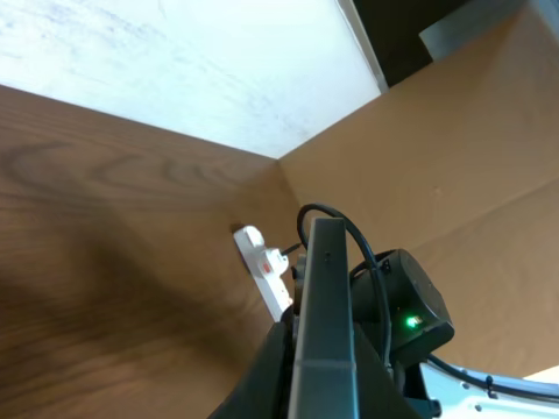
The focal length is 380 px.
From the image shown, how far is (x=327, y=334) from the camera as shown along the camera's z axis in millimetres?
78

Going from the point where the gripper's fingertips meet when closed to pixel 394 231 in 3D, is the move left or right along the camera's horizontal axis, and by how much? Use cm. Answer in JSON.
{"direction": "right", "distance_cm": 29.9}

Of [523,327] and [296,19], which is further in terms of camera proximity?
[523,327]

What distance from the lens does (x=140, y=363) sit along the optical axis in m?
0.41

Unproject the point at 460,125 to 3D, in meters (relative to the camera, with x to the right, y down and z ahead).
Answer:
(0.456, -0.212, 0.907)

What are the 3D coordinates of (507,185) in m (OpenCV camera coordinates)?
(0.556, -0.058, 0.867)

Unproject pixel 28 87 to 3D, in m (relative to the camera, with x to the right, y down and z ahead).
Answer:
(-0.287, -0.140, 0.464)

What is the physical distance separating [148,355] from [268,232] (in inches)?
17.88

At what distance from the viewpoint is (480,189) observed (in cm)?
89.4

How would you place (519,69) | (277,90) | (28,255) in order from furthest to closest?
(519,69) > (277,90) > (28,255)

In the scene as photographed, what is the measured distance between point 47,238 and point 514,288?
37.21 inches

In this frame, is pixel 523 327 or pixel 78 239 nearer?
pixel 78 239

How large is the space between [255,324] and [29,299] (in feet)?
1.15

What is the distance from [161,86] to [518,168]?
2.638 feet

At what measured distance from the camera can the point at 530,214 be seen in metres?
0.85

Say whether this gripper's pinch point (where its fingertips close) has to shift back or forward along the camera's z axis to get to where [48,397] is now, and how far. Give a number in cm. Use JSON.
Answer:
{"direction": "forward", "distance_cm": 23.1}

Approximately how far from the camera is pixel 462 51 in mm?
901

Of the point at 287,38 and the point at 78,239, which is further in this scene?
the point at 287,38

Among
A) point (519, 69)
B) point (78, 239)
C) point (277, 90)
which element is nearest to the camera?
point (78, 239)

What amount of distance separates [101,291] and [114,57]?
0.28 meters

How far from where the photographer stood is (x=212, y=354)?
1.671 feet

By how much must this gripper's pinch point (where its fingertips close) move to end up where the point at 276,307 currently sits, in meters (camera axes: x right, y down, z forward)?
(-0.012, 0.142, 0.586)

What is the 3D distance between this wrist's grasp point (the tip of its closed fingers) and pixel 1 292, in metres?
0.34

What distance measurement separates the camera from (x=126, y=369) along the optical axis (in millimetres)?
396

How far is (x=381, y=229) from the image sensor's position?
1003mm

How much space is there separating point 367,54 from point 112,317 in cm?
65.2

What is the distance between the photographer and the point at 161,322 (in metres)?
0.46
